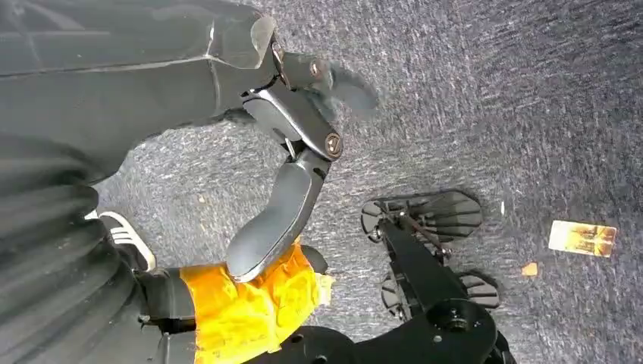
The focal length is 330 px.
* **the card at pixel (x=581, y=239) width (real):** 5.3 centimeters
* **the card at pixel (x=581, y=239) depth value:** 53.5 centimeters
